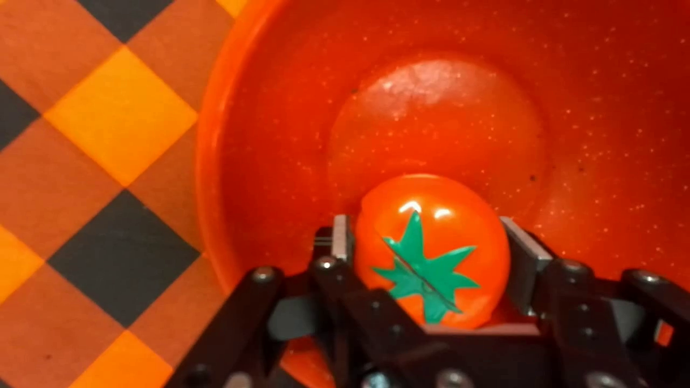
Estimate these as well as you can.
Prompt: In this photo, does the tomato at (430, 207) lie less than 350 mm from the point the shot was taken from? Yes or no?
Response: Yes

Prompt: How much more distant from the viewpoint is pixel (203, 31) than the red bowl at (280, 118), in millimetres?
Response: 22 mm

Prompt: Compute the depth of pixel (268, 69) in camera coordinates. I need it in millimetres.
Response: 129 mm

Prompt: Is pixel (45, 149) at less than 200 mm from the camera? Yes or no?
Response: Yes

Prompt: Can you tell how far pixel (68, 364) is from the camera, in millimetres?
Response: 155 mm

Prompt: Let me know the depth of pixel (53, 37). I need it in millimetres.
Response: 157 mm

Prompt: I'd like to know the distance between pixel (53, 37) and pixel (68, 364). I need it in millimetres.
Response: 129 mm

